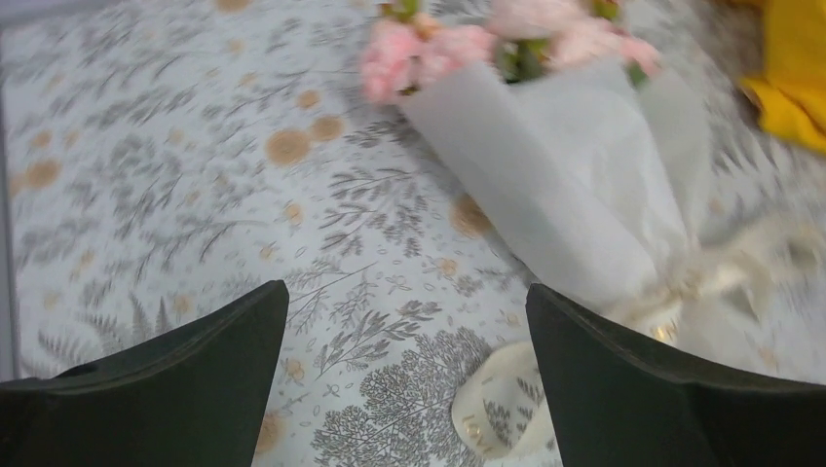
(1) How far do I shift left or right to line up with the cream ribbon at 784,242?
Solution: Right: 0.322 metres.
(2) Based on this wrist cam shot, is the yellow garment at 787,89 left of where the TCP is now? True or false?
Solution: False.
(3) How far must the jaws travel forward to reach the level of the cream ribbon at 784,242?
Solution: Approx. 0.146 metres.
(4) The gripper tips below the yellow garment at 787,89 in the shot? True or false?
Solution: True.
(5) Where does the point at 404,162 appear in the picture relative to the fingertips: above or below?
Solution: Above.
